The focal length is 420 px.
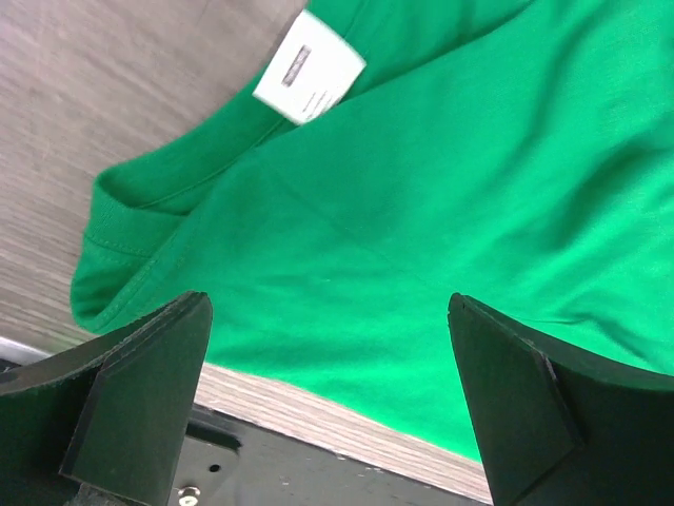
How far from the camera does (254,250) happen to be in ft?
0.574

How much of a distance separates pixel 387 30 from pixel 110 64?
98mm

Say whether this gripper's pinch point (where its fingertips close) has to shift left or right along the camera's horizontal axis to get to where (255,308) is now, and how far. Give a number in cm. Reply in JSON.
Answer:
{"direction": "left", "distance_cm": 3.4}

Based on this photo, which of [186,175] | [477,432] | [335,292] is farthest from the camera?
[335,292]

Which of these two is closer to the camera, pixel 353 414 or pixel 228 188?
pixel 228 188

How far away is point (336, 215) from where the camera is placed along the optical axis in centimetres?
17.6

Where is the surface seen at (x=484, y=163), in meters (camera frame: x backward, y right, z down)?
(-0.181, 0.064, -0.040)

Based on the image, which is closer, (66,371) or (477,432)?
(66,371)

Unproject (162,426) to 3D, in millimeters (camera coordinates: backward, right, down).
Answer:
(-109, -46, 45)

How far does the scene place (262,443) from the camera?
22.7 centimetres

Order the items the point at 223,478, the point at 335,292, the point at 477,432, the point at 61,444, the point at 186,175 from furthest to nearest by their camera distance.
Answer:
the point at 223,478 > the point at 335,292 > the point at 186,175 > the point at 477,432 > the point at 61,444

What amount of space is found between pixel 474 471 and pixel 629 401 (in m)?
0.266

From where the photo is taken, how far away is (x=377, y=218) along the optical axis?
7.14 inches

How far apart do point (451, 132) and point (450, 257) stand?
0.060 m

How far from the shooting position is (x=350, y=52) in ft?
0.492

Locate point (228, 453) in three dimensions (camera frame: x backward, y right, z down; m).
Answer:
(-0.218, -0.059, 0.105)

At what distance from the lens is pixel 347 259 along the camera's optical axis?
0.187 metres

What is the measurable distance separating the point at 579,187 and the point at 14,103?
23.1 cm

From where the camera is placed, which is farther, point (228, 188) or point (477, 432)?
point (228, 188)

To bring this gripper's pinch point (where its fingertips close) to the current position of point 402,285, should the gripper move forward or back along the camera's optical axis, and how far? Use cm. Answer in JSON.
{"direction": "forward", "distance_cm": 5.1}

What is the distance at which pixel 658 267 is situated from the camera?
222 mm

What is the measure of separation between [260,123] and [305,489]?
216 mm

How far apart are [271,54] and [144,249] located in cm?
8.8

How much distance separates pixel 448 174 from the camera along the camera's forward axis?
0.179 metres

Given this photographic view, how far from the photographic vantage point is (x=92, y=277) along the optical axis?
0.531 feet

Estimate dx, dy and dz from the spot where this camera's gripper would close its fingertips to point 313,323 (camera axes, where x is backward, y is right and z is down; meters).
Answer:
(-0.049, -0.009, 0.014)

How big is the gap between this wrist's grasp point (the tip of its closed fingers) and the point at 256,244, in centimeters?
4.6
